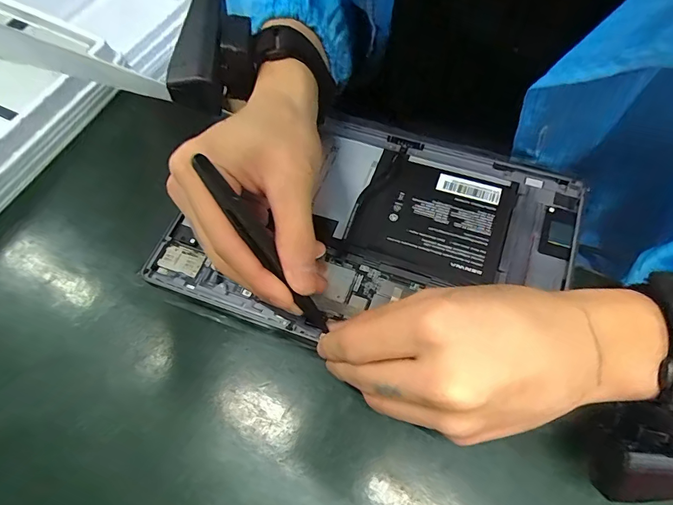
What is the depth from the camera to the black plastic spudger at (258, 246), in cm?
20.4
